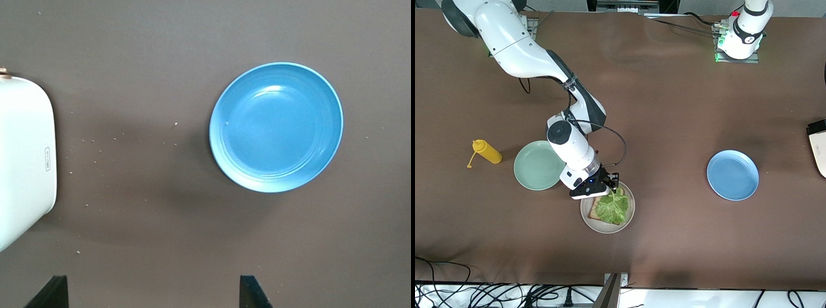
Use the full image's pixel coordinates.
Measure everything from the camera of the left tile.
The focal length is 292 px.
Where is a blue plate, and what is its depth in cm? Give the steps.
Pixel: (275, 126)
Edge pixels: (209, 127), (342, 127)
Size in the image = 342 - 209 = 133 px
Physical size ~ 19.8 cm
Distance = focal length * physical size / size in the image = 292 * 19.8 / 133 = 43.5 cm
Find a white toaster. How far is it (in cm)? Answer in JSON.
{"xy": [6, 161], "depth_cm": 34.5}
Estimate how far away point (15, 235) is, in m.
0.392
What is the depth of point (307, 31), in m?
0.418
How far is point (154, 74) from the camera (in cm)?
44.6
